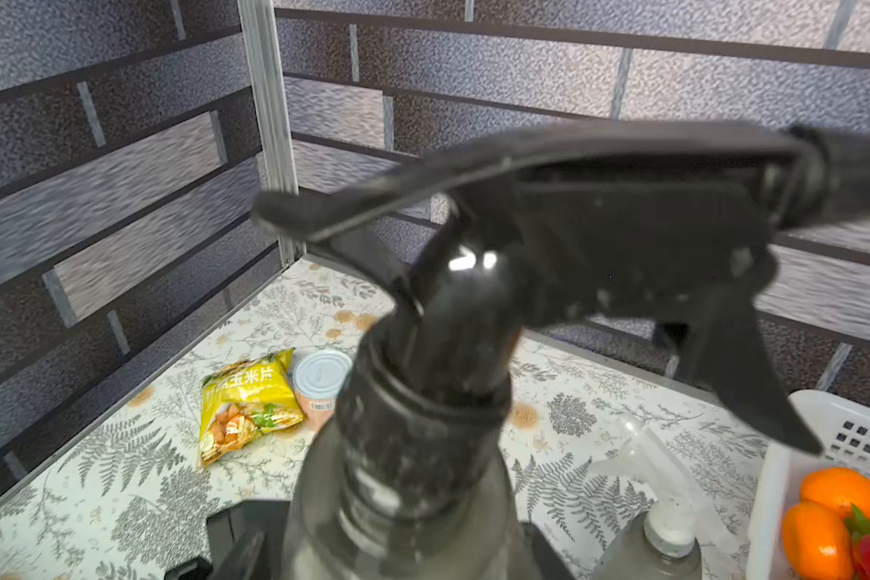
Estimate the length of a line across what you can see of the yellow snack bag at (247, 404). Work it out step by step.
Real size ~ 9.5 cm
Edges: (230, 365), (261, 435)
Size in pixels = sqrt((261 - 230)**2 + (435 - 365)**2) = 77 px
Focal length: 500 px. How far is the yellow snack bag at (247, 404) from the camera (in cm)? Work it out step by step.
Distance from the camera = focal length * real size / size in pixels = 500 * 9.5 / 77 = 61.7 cm
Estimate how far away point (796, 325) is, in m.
0.586
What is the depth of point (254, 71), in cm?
77.7
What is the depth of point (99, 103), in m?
0.585
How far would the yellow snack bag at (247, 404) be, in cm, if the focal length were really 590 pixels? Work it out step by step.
Distance from the camera = focal length * real size / size in pixels = 590 * 9.5 / 77 = 72.8 cm
